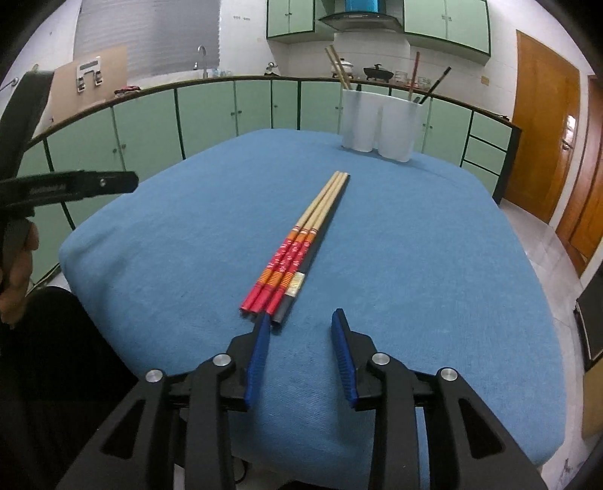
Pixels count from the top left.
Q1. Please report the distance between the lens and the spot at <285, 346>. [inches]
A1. roughly 4.6 in

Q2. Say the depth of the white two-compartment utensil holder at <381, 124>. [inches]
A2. roughly 14.4 in

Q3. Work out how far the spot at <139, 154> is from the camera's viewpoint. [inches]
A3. roughly 40.8 in

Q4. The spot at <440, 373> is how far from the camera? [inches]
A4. roughly 2.6 in

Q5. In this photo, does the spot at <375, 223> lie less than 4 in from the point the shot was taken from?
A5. no

